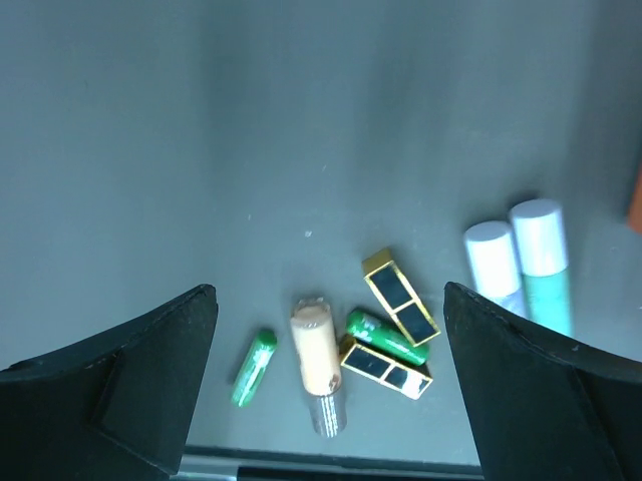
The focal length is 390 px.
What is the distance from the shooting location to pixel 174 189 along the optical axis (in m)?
0.270

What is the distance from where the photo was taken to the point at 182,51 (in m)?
0.236

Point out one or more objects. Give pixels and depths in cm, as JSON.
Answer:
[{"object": "peach tube", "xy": [316, 351], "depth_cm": 28.9}]

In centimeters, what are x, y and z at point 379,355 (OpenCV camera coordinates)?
(4.1, 8.8, 30.1)

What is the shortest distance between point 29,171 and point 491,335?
30.1cm

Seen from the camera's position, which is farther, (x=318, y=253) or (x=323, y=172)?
(x=318, y=253)

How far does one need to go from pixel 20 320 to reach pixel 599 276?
458 mm

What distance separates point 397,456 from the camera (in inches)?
14.87

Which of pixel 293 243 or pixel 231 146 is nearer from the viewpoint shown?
pixel 231 146

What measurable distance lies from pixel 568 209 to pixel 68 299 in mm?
382

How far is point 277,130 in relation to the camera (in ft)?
0.839

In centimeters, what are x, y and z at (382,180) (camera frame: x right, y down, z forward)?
(3.9, -4.2, 27.0)

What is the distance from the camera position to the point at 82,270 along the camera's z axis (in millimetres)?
292

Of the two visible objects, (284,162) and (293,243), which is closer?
(284,162)

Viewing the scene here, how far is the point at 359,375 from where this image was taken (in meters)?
0.337

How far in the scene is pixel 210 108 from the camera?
249 mm

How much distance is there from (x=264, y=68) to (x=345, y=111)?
57 millimetres

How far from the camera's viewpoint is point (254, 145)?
0.850 feet
